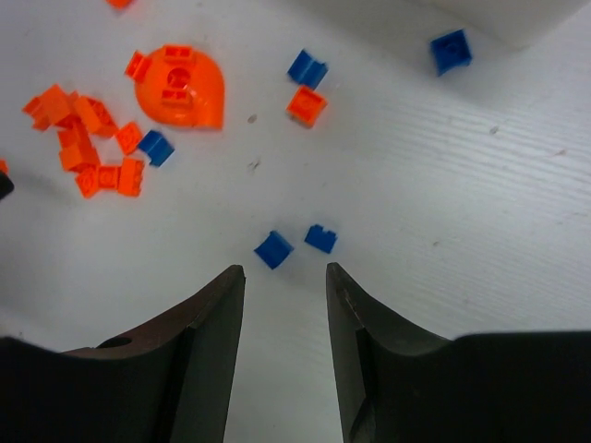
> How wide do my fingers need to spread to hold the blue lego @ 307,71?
18 millimetres
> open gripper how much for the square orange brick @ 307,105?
17 millimetres
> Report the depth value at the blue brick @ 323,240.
199 millimetres
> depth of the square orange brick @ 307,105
197 millimetres
